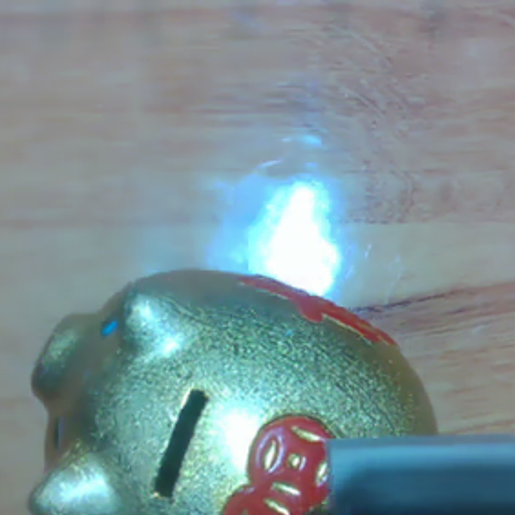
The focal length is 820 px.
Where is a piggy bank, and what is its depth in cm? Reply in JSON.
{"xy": [201, 384], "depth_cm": 27.1}
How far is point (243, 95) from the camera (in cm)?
39.3
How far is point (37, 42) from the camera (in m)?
0.397
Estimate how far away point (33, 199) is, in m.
0.394
